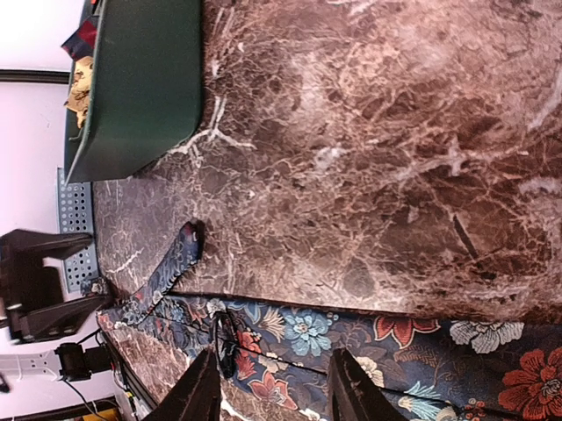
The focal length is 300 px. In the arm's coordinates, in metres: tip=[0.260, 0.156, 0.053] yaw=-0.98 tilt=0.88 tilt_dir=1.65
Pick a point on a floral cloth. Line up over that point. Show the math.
Floral cloth: pixel (442, 370)
Going straight down, the gripper lands at: (345, 324)
Offset right in the image ≈ 0.046 m
Offset up in the image ≈ -0.008 m
Image right, in the arm's axes = (cos(yaw), sin(yaw)) = (cos(-0.98), sin(-0.98)) = (0.557, -0.830)
Image up, in the arm's axes = (-sin(yaw), cos(yaw)) = (0.830, 0.557)
Move = offset right · image right + offset up · image up = 0.046 · (0.557, -0.830) + (-0.008) · (0.830, 0.557) = (0.019, -0.043) m
Target = tip + move = (0.260, 0.156) + (0.019, -0.043) = (0.279, 0.113) m
Length of the move = √(0.019² + (-0.043)²) = 0.047 m
Lined up to begin with (within 0.02 m)? 0.047 ≥ 0.02, so no
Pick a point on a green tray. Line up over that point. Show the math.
Green tray: pixel (147, 82)
Going straight down, the gripper lands at: (345, 324)
Offset right in the image ≈ -0.116 m
Offset up in the image ≈ 0.131 m
Image right, in the arm's axes = (cos(yaw), sin(yaw)) = (cos(-0.98), sin(-0.98)) = (0.557, -0.830)
Image up, in the arm's axes = (-sin(yaw), cos(yaw)) = (0.830, 0.557)
Move = offset right · image right + offset up · image up = -0.116 · (0.557, -0.830) + 0.131 · (0.830, 0.557) = (0.044, 0.169) m
Target = tip + move = (0.260, 0.156) + (0.044, 0.169) = (0.304, 0.325) m
Length of the move = √(0.044² + 0.169²) = 0.175 m
Lined up to begin with (within 0.02 m)? 0.175 ≥ 0.02, so no
